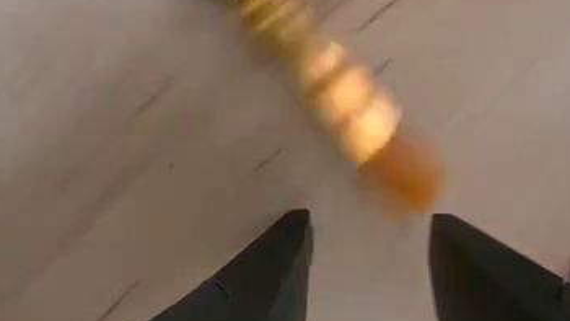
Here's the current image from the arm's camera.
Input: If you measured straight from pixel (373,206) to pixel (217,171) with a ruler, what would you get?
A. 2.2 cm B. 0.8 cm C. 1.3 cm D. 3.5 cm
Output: D. 3.5 cm
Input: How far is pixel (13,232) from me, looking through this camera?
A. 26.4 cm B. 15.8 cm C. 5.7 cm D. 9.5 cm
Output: D. 9.5 cm
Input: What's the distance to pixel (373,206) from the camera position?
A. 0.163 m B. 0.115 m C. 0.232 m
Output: B. 0.115 m
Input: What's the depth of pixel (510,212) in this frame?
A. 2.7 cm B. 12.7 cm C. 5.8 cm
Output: B. 12.7 cm
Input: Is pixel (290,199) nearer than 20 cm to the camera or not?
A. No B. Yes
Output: B. Yes
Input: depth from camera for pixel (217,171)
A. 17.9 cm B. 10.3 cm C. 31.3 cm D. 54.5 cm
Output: B. 10.3 cm
